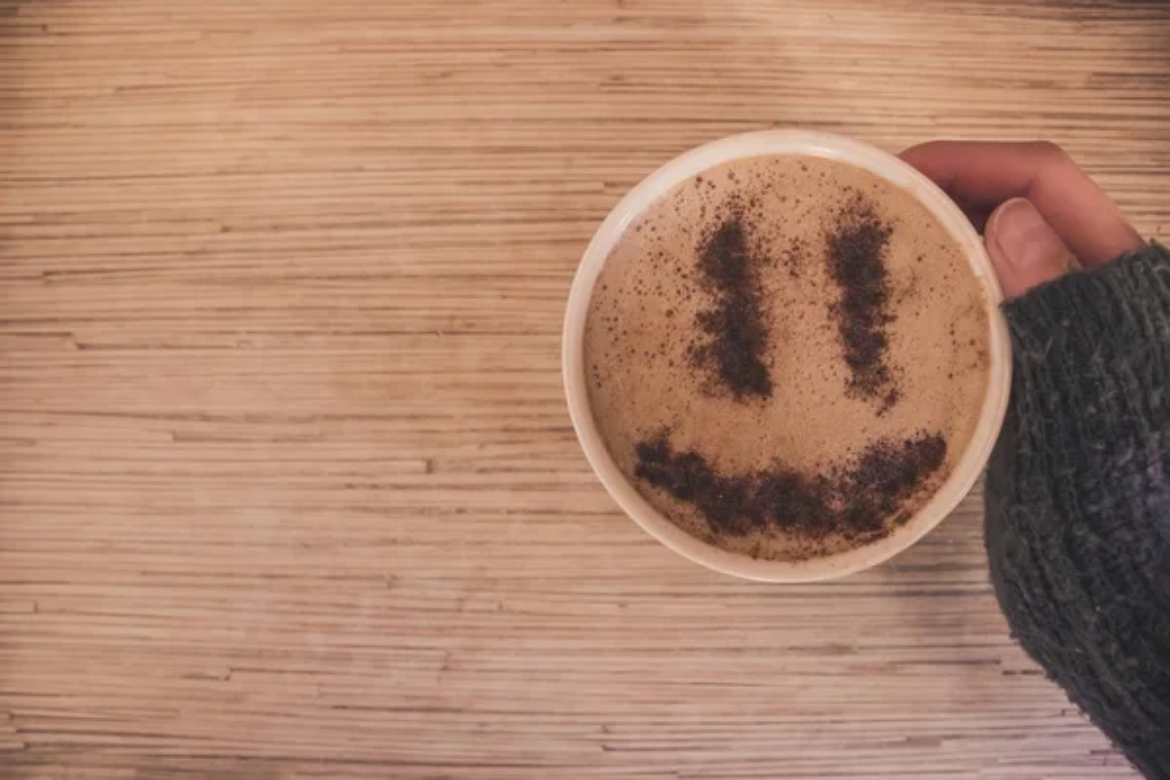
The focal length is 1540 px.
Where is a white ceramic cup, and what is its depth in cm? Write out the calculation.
Position in the image: (819, 151)
Edge pixels: (714, 143), (858, 568)
Size in the image = sqrt((858 - 714)^2 + (568 - 143)^2) = 449 px
True size: about 9.5 cm
Distance = focal length * true size / size in the image = 1540 * 9.5 / 449 = 32.6 cm
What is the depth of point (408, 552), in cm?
37.9
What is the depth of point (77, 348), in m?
0.390
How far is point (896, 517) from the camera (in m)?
0.327
